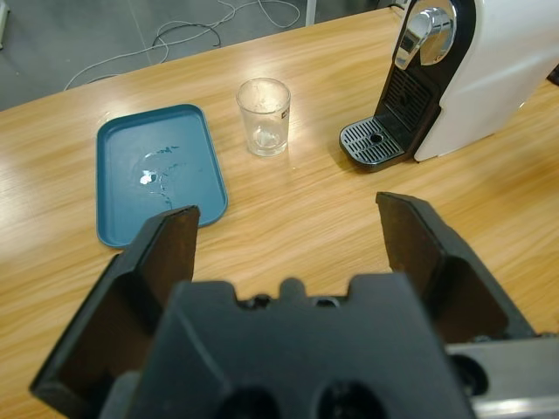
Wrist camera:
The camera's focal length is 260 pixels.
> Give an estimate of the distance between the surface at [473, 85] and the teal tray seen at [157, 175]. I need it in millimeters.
421 mm
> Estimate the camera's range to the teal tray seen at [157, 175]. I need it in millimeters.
386 mm
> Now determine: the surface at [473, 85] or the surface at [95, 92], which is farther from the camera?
The surface at [95, 92]
